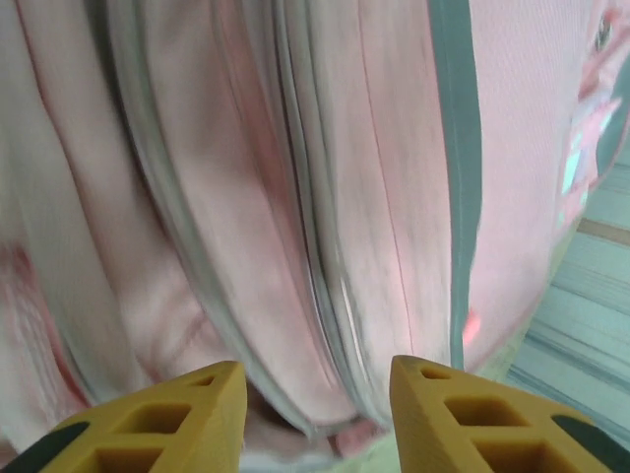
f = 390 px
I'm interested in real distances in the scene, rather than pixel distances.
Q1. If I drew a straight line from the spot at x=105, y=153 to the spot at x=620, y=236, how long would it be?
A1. 80.8 cm or so.

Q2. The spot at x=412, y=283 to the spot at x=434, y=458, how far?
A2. It comes to 7.3 cm.

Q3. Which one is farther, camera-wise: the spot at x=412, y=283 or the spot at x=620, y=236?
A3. The farther one is the spot at x=620, y=236.

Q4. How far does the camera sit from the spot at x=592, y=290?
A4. The depth is 66.1 cm.

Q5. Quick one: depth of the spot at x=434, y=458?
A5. It's roughly 6.2 cm from the lens.

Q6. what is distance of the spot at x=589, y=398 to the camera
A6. The depth is 63.4 cm.

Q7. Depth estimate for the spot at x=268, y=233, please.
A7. 11.0 cm or so.

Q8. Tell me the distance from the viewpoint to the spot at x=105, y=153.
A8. The depth is 8.7 cm.

